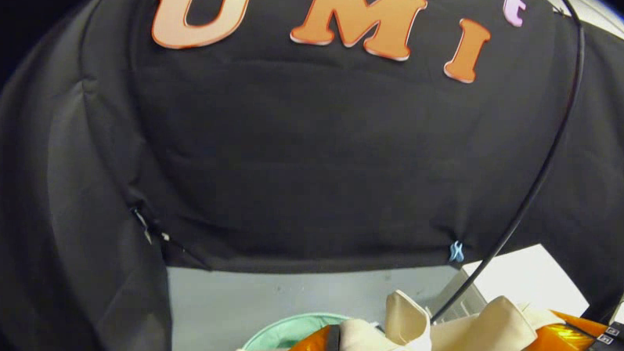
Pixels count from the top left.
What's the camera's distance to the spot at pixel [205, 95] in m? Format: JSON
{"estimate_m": 0.625}
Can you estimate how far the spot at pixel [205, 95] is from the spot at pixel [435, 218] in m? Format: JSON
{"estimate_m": 0.987}
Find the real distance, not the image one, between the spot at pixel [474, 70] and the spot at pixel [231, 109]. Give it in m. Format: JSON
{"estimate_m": 0.739}
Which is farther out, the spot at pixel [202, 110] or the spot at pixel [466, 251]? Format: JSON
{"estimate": "spot at pixel [466, 251]"}
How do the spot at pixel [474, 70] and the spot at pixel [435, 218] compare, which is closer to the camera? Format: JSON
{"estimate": "spot at pixel [474, 70]"}
